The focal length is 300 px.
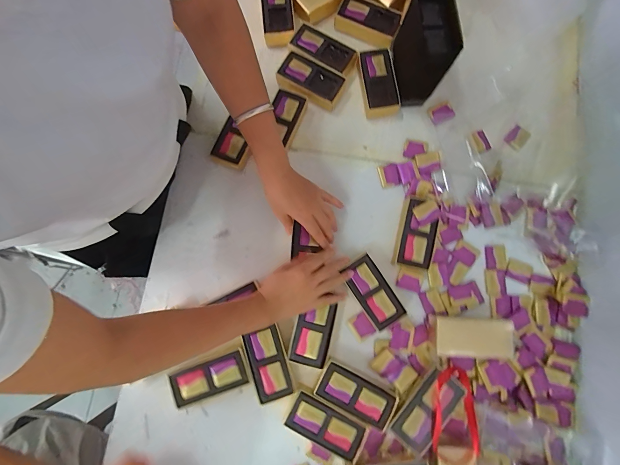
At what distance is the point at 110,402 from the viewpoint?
3.856ft

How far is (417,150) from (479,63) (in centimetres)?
19.2

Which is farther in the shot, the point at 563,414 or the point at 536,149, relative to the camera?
the point at 536,149

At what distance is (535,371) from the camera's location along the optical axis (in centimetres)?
46.2

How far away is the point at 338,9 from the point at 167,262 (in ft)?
1.813

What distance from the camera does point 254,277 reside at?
516 mm

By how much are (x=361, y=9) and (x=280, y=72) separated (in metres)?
0.198

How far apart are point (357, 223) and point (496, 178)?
0.243m

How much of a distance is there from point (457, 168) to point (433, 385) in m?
0.353

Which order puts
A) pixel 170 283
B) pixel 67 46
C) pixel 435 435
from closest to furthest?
pixel 67 46, pixel 435 435, pixel 170 283

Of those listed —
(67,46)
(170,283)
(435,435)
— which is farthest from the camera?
(170,283)

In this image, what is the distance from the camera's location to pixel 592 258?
478mm

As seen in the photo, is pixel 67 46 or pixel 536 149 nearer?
pixel 67 46

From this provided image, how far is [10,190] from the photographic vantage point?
0.652ft

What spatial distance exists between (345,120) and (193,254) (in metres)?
0.358

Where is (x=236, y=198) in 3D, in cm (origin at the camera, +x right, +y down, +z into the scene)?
(-13.0, -6.0, 53.6)

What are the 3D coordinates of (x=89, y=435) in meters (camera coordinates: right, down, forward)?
(-0.477, 0.438, 0.658)

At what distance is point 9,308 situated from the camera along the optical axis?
0.196m

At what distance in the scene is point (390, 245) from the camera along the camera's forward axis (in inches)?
20.29

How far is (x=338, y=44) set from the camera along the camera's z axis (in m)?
0.546

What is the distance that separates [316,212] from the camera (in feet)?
1.481

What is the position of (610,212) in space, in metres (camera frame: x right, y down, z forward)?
(0.580, -0.038, 0.586)

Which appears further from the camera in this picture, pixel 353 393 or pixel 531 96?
pixel 531 96
